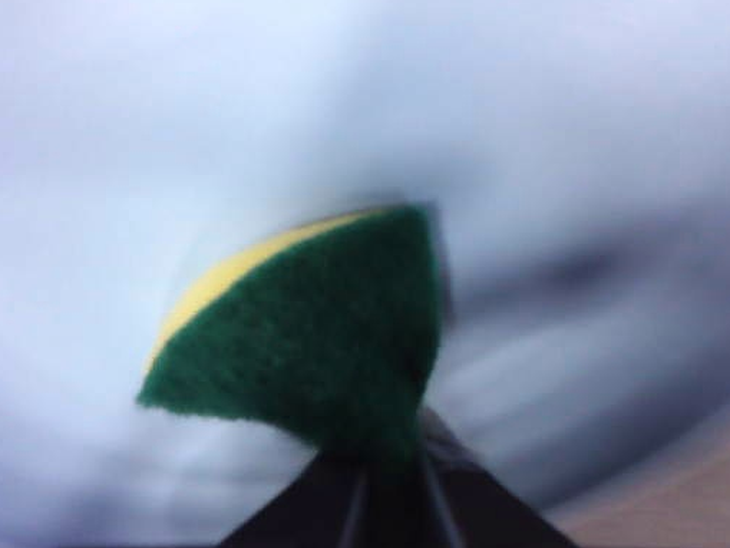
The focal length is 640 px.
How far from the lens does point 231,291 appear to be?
14.8 cm

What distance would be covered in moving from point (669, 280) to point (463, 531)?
0.380 feet

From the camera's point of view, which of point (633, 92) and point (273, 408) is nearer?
point (273, 408)

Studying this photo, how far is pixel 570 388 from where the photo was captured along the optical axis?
7.07 inches

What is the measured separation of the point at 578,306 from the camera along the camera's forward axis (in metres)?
0.174

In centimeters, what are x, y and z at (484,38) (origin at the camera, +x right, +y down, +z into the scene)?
(2.9, -5.7, 15.9)

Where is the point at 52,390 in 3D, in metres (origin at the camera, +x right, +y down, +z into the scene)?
(-0.081, 0.031, 0.171)

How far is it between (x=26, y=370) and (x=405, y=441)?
10.7 centimetres

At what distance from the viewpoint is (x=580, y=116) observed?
16.0cm

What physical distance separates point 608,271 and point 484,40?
68mm

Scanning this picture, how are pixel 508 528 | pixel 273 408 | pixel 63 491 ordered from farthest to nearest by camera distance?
pixel 63 491, pixel 273 408, pixel 508 528

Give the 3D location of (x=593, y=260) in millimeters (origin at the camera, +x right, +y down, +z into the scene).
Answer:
(60, -4, 169)

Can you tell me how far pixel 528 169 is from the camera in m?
0.163

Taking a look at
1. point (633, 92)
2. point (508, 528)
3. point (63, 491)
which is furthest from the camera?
point (63, 491)

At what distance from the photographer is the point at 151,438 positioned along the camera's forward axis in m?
0.185

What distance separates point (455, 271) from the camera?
169 millimetres

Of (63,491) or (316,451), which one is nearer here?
(316,451)

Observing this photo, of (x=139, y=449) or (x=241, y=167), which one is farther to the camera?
(x=139, y=449)

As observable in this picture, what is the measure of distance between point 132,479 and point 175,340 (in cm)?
5.7

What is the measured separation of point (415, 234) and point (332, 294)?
0.084 ft

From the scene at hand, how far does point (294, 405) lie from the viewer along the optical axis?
133 millimetres

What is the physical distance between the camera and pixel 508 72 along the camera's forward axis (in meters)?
0.160

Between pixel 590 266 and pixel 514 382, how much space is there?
38 mm
